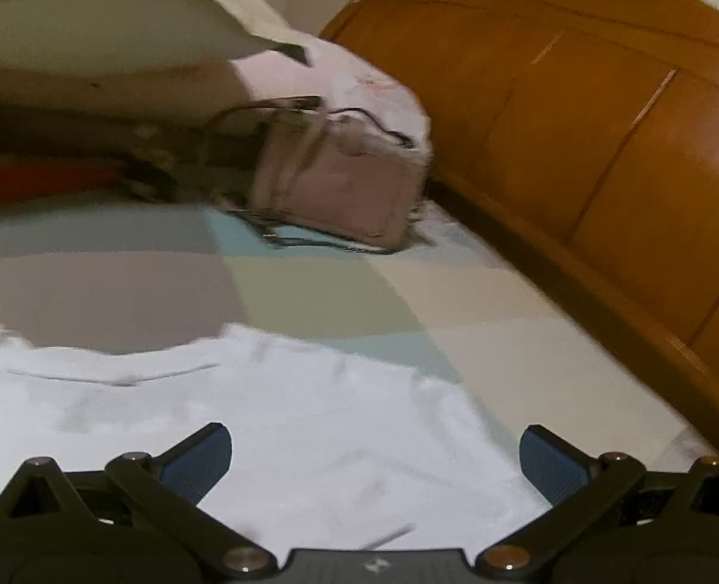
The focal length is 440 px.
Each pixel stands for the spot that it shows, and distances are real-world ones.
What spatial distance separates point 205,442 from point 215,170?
495mm

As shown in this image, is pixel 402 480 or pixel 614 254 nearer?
pixel 402 480

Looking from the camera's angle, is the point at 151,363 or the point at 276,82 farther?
the point at 276,82

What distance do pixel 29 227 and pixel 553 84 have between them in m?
0.83

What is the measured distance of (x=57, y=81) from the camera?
1.251 feet

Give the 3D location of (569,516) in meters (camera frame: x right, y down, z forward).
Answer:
(0.038, 0.040, 0.065)

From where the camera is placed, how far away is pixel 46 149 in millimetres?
425

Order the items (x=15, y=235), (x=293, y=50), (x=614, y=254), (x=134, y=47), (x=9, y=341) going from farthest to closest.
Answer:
(x=614, y=254) → (x=293, y=50) → (x=134, y=47) → (x=15, y=235) → (x=9, y=341)

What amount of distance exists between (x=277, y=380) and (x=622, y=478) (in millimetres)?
246

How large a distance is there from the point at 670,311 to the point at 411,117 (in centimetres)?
53.7

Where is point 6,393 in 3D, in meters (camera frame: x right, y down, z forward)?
(-0.201, 0.053, 0.187)

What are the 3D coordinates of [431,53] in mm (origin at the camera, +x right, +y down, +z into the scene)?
(169, -585, 960)

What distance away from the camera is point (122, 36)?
0.34 metres

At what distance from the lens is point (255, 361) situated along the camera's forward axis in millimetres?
301

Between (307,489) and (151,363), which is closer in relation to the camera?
(307,489)

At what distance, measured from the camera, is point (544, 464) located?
0.11 meters

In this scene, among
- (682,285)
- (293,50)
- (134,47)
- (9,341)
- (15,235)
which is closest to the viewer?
(9,341)

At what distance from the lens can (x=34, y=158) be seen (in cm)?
40.9

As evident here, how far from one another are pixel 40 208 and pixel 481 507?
1.547ft

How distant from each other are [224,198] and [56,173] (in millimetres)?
209

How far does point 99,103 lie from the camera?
1.435 feet

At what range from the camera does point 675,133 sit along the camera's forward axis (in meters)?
0.53

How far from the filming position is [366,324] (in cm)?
40.2
